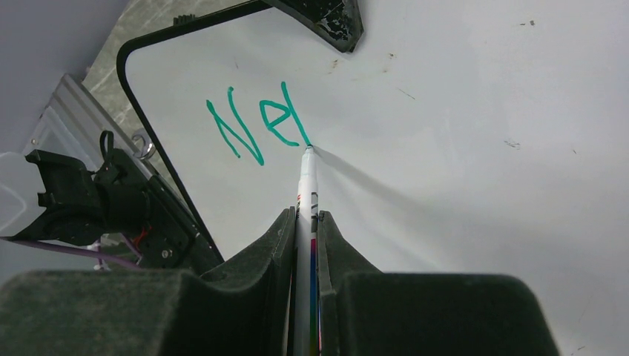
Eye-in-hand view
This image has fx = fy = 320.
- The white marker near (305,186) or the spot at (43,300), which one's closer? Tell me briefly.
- The spot at (43,300) is nearer the lens.
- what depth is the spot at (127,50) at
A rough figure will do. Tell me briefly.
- I'd say 19 centimeters.
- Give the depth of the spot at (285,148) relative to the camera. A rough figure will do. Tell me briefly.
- I'd estimate 19 centimeters.
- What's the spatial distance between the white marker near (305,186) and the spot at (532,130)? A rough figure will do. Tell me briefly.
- Somewhere around 11 centimeters.
